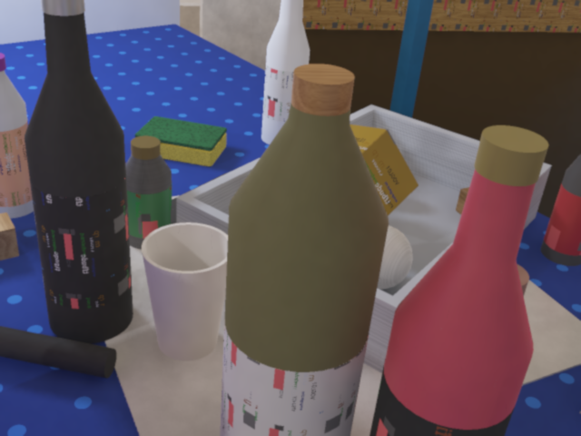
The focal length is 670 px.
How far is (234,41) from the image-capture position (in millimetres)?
1856

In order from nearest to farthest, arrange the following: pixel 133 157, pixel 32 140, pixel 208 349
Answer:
pixel 32 140 < pixel 208 349 < pixel 133 157

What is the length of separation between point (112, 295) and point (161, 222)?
0.151m

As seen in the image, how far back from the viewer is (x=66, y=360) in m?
0.556

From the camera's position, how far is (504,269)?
1.089 ft

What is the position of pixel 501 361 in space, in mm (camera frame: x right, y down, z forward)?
(106, 72, 339)

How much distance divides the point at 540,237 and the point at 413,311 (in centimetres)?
53.1

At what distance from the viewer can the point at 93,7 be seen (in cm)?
136.4

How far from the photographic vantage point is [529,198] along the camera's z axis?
0.317m

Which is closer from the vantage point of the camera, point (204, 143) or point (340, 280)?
point (340, 280)

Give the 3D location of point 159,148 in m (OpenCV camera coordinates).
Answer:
(-0.136, -0.072, 0.697)

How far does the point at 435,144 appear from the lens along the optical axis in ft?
2.958

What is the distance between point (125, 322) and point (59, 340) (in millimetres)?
68

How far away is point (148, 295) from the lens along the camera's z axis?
666 mm

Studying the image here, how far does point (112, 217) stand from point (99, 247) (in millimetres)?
27

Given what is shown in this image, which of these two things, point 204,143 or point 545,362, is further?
point 204,143

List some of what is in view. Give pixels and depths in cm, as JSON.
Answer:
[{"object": "cup", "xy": [183, 292], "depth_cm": 54.3}, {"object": "bottle", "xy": [79, 188], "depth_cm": 52.1}, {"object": "sponge", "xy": [186, 140], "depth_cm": 91.4}]

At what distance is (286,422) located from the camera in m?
0.394
